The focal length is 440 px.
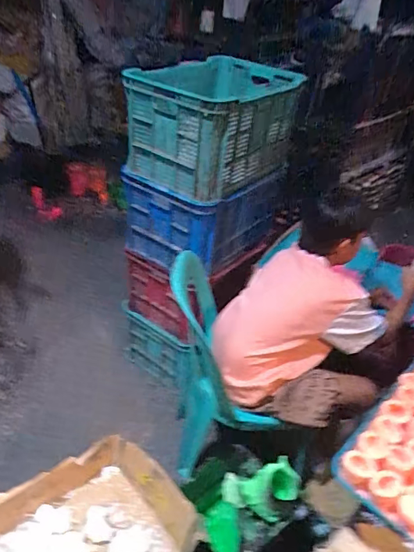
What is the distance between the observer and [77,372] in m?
1.735

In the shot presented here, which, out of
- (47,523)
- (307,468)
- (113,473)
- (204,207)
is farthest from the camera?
(307,468)

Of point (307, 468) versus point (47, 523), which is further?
point (307, 468)

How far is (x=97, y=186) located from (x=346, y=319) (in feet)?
6.193

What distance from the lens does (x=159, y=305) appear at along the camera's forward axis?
58.71 inches

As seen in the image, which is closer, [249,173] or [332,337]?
[332,337]

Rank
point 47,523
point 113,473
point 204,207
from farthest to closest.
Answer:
point 204,207
point 113,473
point 47,523

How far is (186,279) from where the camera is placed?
4.339 feet

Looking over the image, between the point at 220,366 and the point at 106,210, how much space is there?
5.041 ft

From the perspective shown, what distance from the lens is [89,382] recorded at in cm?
172.1

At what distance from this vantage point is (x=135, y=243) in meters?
1.402

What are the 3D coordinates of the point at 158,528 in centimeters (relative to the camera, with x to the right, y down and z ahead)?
(-10.8, 56.4, 97.3)

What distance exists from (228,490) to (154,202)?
0.806m

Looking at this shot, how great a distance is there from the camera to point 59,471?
972 millimetres

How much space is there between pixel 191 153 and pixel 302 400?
71.7cm

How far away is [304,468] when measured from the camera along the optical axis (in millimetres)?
1405

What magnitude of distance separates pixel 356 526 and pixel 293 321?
1.735 ft

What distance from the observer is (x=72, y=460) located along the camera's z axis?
3.238ft

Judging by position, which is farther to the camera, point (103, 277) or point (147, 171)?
point (103, 277)

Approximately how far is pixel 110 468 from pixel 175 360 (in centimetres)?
52.2

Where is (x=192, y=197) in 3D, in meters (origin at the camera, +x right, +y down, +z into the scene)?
(-0.041, -0.220, 1.219)

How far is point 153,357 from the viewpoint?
1624 mm

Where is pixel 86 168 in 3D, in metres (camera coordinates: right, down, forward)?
(-0.765, -0.680, 2.767)
